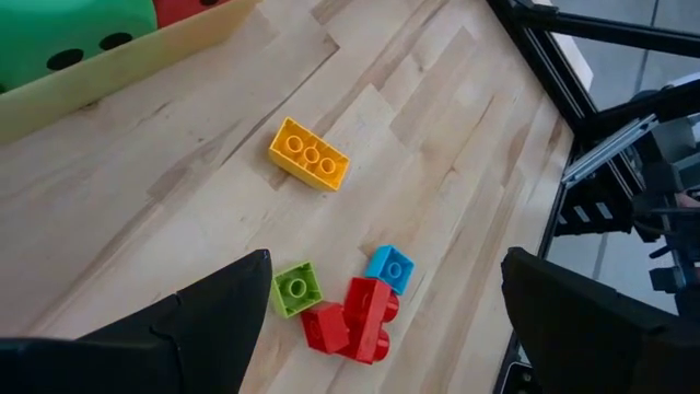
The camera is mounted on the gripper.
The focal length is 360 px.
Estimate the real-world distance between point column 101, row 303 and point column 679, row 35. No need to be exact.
65 centimeters.
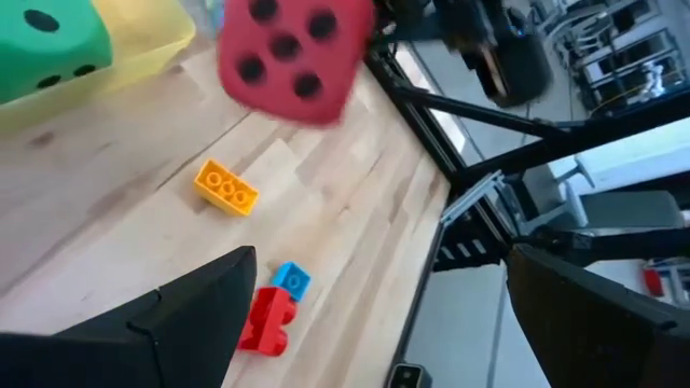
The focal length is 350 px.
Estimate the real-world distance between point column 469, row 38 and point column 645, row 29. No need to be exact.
569 centimeters.
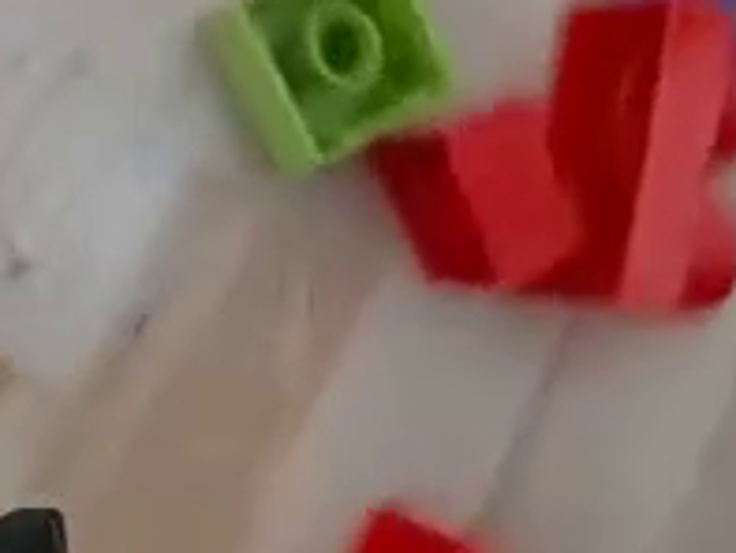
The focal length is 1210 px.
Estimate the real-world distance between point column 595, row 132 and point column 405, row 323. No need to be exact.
5 centimeters.
